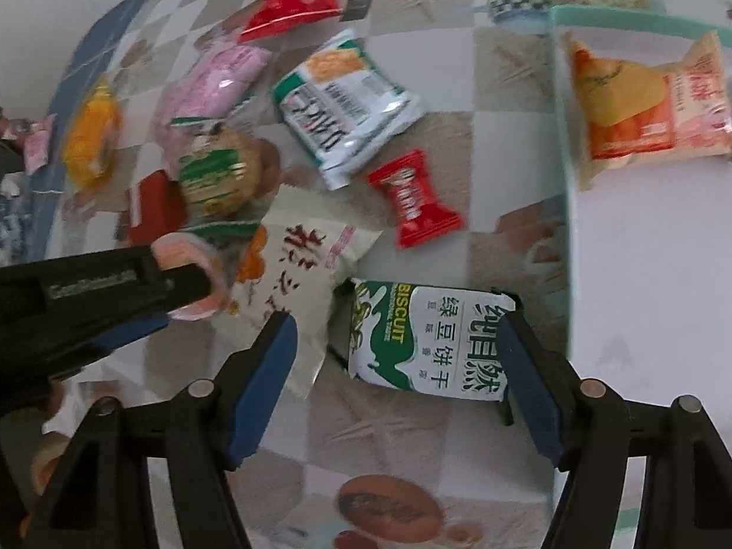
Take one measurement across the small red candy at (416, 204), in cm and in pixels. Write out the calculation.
Physical size ≈ 4.1 cm
Endpoints: (395, 158), (433, 239)
Apparent size = √((433 - 395)² + (239 - 158)²) = 89 px
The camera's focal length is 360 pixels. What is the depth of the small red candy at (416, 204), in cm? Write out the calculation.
Distance from the camera = focal length × physical size / apparent size = 360 × 4.1 / 89 = 16.6 cm
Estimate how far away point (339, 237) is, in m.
0.153
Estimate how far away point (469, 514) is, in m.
0.119
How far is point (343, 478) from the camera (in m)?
0.139
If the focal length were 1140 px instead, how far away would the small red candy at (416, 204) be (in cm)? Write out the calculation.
Distance from the camera = focal length × physical size / apparent size = 1140 × 4.1 / 89 = 52.5 cm
